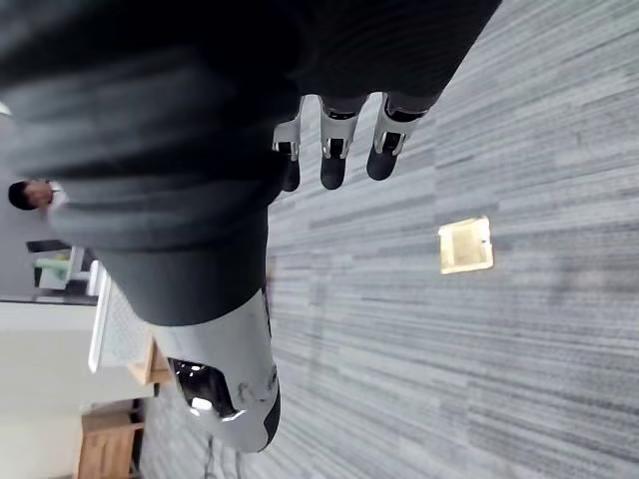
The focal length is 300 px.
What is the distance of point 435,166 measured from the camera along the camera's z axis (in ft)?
2.439

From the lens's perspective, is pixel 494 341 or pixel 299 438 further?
pixel 299 438

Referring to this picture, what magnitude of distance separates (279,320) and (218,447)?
84.7cm

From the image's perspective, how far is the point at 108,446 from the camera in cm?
232.8

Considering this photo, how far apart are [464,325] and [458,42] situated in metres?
0.683

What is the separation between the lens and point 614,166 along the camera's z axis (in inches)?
18.86

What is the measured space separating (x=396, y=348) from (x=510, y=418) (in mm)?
269

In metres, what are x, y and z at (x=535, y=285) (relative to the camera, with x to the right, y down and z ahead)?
(0.412, 0.065, 0.550)

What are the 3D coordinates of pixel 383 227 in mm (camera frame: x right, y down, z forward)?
(207, -67, 850)

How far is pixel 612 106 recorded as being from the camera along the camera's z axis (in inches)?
19.16

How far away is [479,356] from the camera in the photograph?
2.005 ft

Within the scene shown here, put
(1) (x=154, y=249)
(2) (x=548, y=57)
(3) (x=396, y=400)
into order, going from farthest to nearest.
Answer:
(3) (x=396, y=400)
(2) (x=548, y=57)
(1) (x=154, y=249)

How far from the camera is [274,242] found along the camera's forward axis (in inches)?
52.58

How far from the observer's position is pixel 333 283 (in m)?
0.987

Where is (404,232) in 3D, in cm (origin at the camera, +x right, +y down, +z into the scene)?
(24.7, -4.9, 79.1)

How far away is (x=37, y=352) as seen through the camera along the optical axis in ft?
6.442

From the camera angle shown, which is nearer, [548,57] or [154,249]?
[154,249]

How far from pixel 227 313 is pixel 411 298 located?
2.454 ft

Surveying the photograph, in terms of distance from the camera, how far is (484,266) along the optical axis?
0.624 m

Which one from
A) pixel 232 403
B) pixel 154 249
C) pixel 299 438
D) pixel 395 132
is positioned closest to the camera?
pixel 154 249

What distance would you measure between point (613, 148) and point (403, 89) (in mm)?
637

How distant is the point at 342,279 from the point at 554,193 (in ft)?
1.864

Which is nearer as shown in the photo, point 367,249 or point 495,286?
point 495,286
